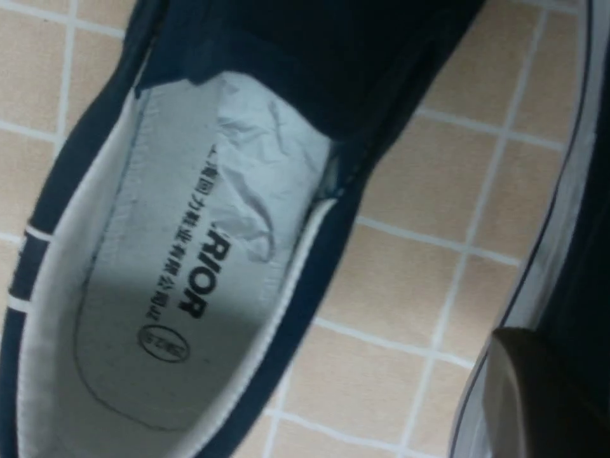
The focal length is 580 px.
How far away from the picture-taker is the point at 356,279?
0.202m

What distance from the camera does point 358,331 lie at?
0.677ft

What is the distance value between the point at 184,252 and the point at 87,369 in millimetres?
46

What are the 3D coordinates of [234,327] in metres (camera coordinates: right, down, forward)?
(-0.023, 0.032, 0.187)

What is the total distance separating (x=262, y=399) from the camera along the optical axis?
145 millimetres

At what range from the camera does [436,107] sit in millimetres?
187

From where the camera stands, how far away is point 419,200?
0.193 meters

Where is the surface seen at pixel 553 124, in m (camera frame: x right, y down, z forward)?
(0.078, -0.033, 0.183)

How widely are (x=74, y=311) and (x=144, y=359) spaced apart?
27 mm

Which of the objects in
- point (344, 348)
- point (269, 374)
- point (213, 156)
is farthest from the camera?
point (344, 348)

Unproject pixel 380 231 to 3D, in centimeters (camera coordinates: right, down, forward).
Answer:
(2.6, 0.1, 19.7)

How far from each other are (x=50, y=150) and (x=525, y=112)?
164 millimetres

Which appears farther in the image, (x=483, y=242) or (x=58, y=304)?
(x=483, y=242)

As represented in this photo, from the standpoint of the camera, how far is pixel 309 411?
216 millimetres

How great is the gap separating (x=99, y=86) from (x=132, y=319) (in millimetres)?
82

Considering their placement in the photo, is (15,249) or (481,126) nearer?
(481,126)

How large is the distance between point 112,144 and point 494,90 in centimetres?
11.7

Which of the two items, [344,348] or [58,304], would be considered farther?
[344,348]

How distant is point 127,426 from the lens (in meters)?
0.167

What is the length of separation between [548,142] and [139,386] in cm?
15.0

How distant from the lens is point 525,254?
7.53 inches

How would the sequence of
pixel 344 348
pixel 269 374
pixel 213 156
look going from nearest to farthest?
1. pixel 269 374
2. pixel 213 156
3. pixel 344 348

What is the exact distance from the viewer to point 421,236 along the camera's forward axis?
196 mm
